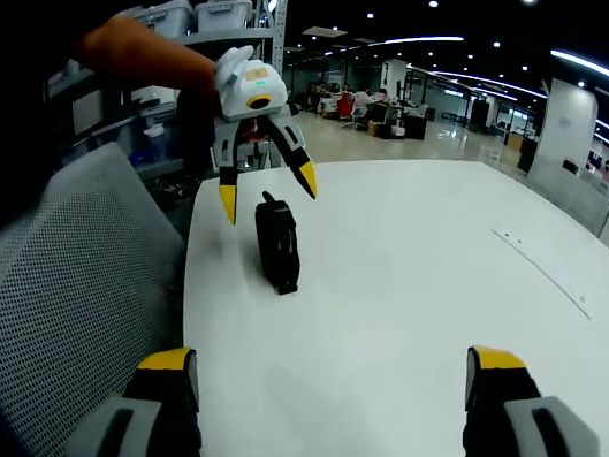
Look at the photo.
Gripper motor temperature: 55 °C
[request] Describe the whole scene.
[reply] A white table fills much of the view, with a black object on it and a hand-held gripper with yellow tips reaching towards that object. A grey mesh surface and storage shelves are on the left, and two more yellow-tipped fingers show at the bottom edge. Behind the table is a big office-like room with a dark ceiling, bright strip lights and cluttered desks.
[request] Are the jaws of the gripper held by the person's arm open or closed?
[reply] Open
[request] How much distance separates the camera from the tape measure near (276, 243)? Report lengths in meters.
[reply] 0.28 metres.
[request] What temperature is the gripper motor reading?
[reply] 55 °C
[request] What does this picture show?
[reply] A hand-held gripper with yellow-tipped jaws is held above a black object on a white table in a large indoor workspace.
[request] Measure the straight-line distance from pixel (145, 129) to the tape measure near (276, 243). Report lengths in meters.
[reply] 1.24 metres.
